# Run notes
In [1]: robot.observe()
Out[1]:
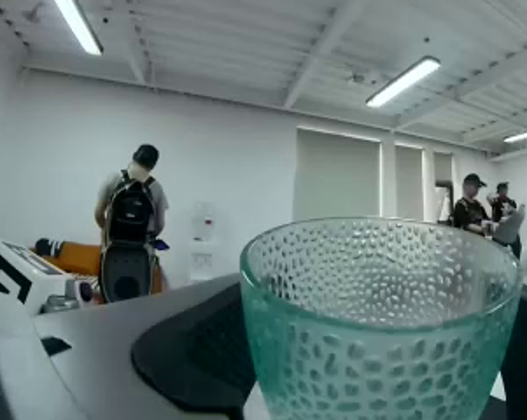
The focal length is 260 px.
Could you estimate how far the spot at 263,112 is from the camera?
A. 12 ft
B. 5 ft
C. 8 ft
A. 12 ft
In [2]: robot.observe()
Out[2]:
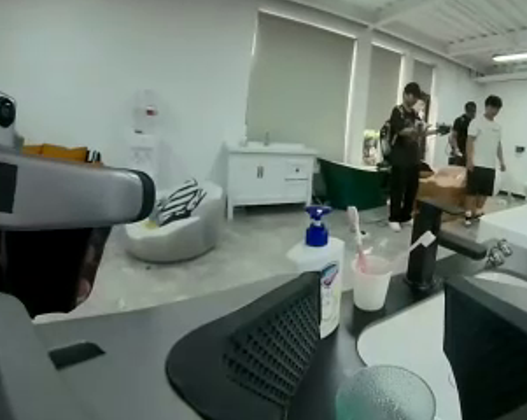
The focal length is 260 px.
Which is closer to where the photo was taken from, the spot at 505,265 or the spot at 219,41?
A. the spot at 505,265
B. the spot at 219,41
A. the spot at 505,265
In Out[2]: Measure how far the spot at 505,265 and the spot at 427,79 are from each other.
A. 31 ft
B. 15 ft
B. 15 ft
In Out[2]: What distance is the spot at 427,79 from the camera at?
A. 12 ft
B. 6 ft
A. 12 ft
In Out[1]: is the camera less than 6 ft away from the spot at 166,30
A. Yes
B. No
B. No
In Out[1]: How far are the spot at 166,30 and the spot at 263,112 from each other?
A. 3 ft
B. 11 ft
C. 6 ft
C. 6 ft
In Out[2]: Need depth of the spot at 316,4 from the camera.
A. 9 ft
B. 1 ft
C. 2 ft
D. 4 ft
A. 9 ft
